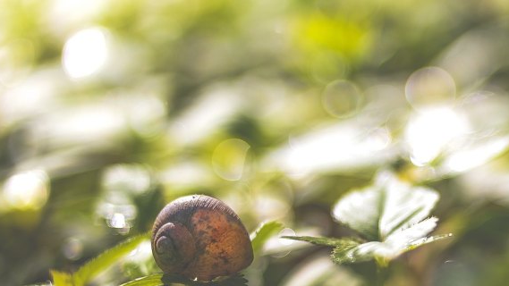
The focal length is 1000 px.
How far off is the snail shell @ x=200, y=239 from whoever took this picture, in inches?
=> I'd say 10 in.
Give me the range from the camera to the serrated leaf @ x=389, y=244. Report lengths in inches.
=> Somewhere near 9 in.
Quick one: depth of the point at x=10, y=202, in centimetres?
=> That's 37 cm.
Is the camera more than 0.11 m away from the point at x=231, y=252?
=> Yes
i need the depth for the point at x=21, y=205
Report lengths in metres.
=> About 0.37 m.
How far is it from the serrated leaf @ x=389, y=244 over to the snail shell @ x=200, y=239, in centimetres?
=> Roughly 5 cm in a straight line.
